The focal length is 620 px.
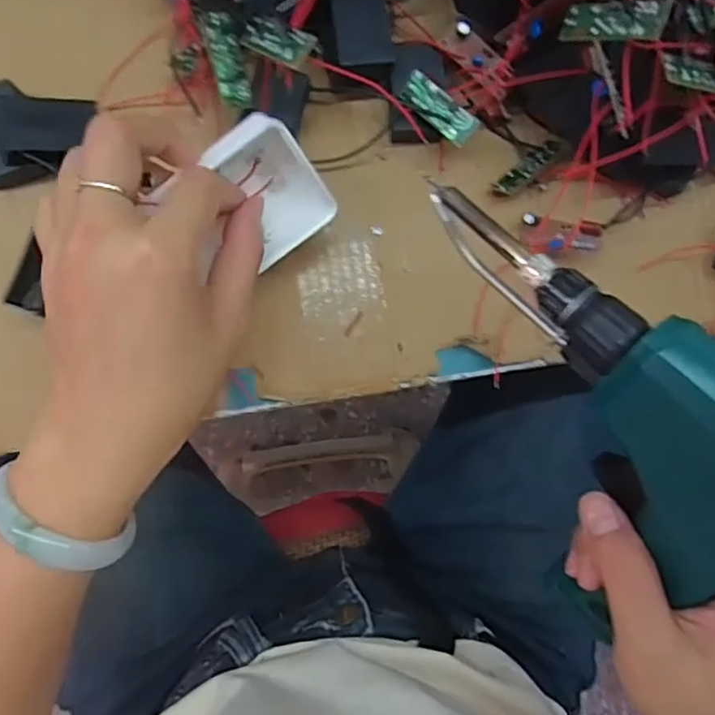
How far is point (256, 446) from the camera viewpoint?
1.054 metres

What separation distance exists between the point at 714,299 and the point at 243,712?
32.7 centimetres

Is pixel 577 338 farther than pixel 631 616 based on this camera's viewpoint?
No

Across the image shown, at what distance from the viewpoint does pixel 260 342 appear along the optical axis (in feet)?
1.074

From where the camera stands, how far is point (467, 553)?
0.480 metres

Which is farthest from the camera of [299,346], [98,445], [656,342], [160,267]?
[299,346]

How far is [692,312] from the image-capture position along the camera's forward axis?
0.350m

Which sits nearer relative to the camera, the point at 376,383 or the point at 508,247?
the point at 508,247

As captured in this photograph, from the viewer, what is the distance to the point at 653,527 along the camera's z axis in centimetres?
23.2

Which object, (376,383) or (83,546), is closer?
(83,546)

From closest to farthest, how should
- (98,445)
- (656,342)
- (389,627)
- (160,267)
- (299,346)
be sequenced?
(656,342) → (160,267) → (98,445) → (299,346) → (389,627)

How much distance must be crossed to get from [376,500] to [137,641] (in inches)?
8.98

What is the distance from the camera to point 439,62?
1.090ft

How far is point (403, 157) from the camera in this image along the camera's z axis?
0.340 metres

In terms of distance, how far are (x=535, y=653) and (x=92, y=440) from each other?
14.06 inches

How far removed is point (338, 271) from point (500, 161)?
0.371 feet

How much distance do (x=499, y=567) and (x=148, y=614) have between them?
268mm

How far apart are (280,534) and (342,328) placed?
388 mm

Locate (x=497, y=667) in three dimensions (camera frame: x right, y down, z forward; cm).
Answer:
(8.8, 19.4, 39.6)

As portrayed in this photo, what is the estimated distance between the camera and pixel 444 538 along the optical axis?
49.2 cm

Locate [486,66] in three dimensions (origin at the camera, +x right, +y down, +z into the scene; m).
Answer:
(0.069, -0.156, 0.325)

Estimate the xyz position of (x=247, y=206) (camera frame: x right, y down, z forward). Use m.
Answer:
(-0.050, -0.069, 0.280)

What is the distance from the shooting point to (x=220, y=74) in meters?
0.294
